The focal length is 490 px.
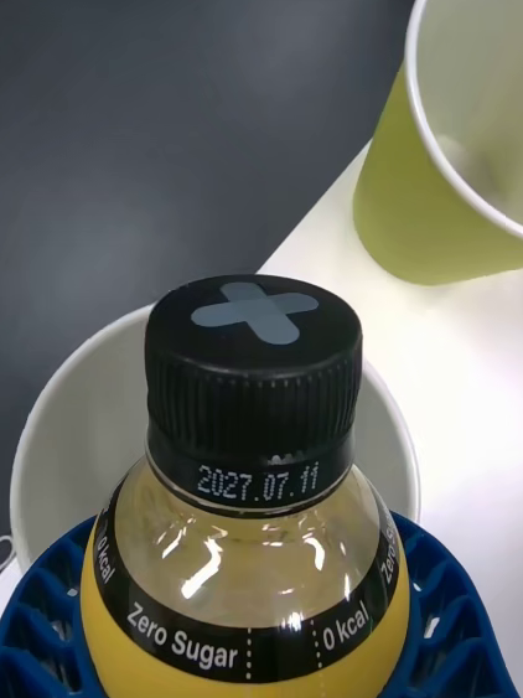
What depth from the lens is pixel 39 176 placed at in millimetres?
1002

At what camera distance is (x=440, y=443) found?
0.482 m

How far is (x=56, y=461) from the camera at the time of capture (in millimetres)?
267

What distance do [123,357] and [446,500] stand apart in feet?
1.186

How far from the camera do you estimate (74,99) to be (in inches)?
40.27

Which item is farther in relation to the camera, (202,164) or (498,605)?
(202,164)

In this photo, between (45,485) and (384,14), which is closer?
(45,485)

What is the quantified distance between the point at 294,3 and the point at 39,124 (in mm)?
597

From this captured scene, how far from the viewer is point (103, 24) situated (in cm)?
104.7

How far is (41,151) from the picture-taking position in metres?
1.009

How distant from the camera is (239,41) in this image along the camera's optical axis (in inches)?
40.10

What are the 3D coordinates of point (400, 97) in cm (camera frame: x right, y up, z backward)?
(8.2, 14.8, -28.9)

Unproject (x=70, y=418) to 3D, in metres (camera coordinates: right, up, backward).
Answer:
(-0.107, -0.039, -0.269)

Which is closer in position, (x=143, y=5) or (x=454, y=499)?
(x=454, y=499)

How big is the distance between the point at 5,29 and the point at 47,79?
0.562ft

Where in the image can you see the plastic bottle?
(249, 511)

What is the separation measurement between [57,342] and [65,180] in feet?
1.128

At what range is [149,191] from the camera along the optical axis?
97.4 cm
